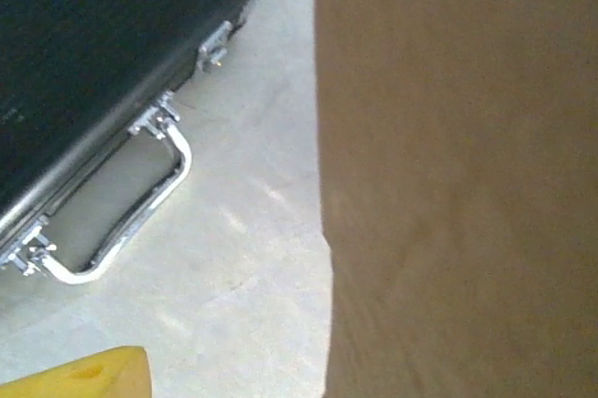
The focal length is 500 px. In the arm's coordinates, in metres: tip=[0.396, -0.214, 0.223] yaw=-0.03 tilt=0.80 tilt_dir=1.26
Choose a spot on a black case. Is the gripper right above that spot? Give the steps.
Black case: at (10, 56)
Spot straight below the gripper: (173, 356)
Error right in the picture ≈ -0.087 m
Error up in the picture ≈ 0.132 m
Picture right, in the arm's axes = (cos(yaw), sin(yaw)) = (cos(-0.03), sin(-0.03)) = (1.000, -0.030)
Picture up, in the arm's axes = (-sin(yaw), cos(yaw)) = (0.030, 1.000)
Move = error right × picture right + error up × picture up = -0.087 × (1.000, -0.030) + 0.132 × (0.030, 1.000) = (-0.083, 0.135) m
New position = tip + move = (0.396, -0.214) + (-0.083, 0.135) = (0.313, -0.079) m
Distance to move = √((-0.083)² + 0.135²) = 0.158 m
Lined up (within 0.02 m)? 0.158 ≥ 0.02, so no
